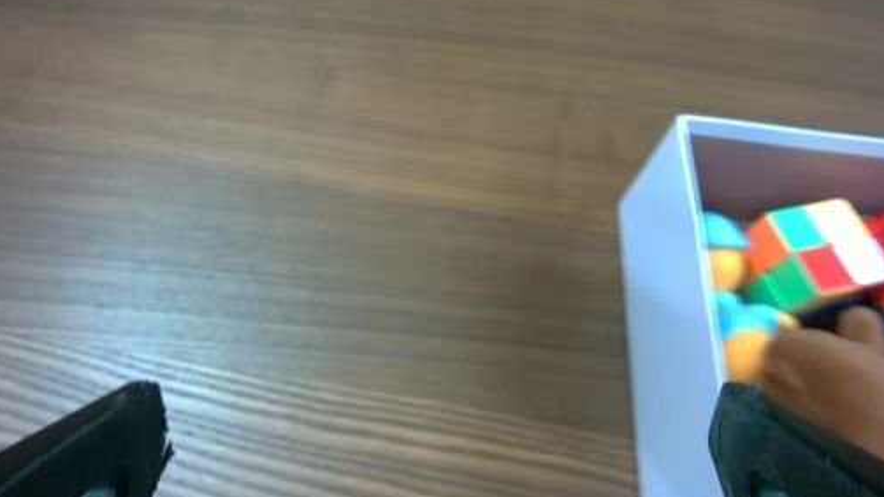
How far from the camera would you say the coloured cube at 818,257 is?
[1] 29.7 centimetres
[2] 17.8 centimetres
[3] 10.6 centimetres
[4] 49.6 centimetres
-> 1
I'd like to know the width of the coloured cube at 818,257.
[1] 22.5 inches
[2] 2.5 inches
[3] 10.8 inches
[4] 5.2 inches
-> 2
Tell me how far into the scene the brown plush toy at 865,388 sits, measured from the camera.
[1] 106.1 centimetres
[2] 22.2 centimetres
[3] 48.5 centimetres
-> 2
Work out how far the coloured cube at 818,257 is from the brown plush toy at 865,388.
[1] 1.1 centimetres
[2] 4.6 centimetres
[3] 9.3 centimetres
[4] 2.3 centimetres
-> 3
